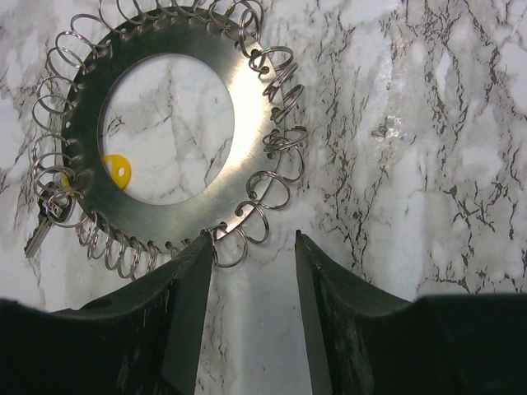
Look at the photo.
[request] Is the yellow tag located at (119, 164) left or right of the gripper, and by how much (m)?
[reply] left 0.080 meters
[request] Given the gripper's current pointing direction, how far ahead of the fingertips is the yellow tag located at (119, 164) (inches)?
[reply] 2.3 inches
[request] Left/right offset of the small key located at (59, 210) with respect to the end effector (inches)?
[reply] left 4.9 inches
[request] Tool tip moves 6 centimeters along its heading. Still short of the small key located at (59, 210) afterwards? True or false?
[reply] false
